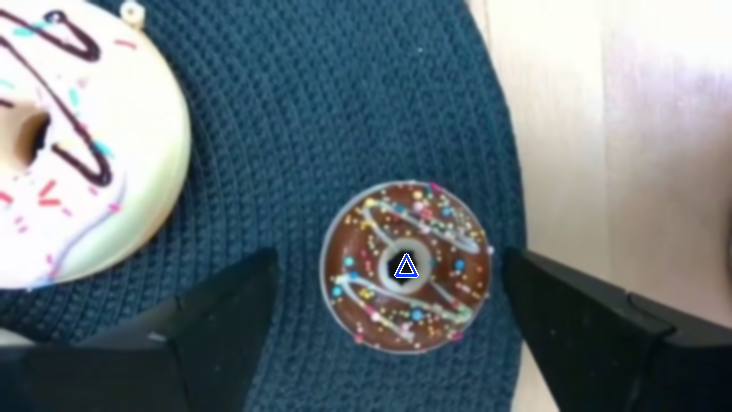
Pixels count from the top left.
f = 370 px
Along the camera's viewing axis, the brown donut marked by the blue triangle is 10 cm out.
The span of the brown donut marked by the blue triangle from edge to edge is 5 cm.
